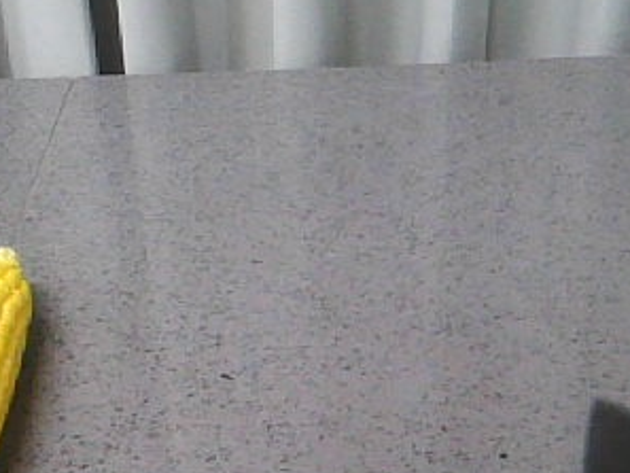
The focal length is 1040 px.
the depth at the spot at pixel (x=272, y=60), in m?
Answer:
0.788 m
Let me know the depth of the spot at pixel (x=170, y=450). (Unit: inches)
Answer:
16.8 in
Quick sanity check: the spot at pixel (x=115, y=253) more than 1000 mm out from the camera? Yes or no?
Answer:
No
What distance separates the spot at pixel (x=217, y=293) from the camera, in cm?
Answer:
52.5 cm
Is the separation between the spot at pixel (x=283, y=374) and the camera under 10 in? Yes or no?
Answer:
No
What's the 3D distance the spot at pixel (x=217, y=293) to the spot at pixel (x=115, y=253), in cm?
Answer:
6.9 cm
